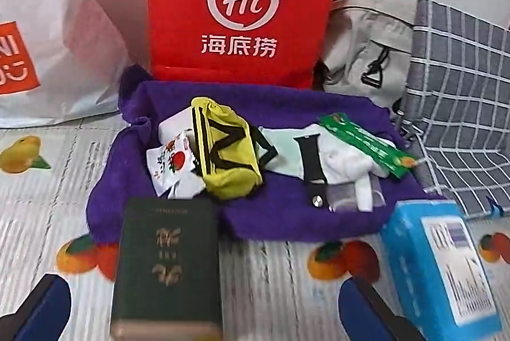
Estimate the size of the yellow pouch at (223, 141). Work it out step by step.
Physical size ≈ 10.6 cm
Endpoints: (214, 101), (236, 197)
Size in the image = √((236 − 214)² + (197 − 101)²) = 98 px
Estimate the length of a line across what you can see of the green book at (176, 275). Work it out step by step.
Physical size ≈ 7.7 cm
Endpoints: (115, 275), (219, 275)
Size in the image = 219 − 115 = 104 px
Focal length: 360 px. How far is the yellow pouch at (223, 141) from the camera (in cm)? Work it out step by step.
Distance from the camera = focal length × physical size ÷ size in the image = 360 × 10.6 ÷ 98 = 38.9 cm
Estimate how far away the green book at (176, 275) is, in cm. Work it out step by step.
Distance from the camera = focal length × physical size ÷ size in the image = 360 × 7.7 ÷ 104 = 26.7 cm
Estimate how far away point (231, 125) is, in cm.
39.6
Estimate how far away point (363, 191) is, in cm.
36.2
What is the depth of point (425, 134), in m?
0.44
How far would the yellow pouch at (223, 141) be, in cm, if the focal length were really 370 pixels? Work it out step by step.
Distance from the camera = focal length × physical size ÷ size in the image = 370 × 10.6 ÷ 98 = 40.0 cm
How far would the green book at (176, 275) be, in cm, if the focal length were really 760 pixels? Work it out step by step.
Distance from the camera = focal length × physical size ÷ size in the image = 760 × 7.7 ÷ 104 = 56.3 cm
